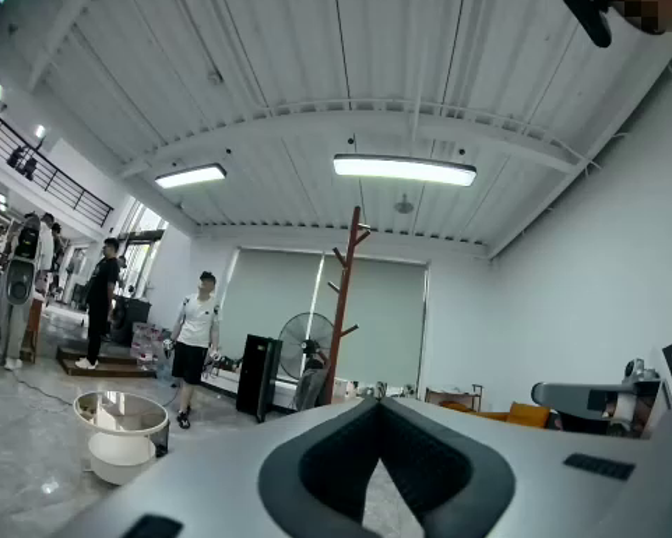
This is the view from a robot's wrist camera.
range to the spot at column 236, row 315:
3.5m.
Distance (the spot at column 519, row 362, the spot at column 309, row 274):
3.3m.
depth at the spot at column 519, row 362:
1.8m.
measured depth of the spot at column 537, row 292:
1.7m.
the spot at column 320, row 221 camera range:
3.3m.
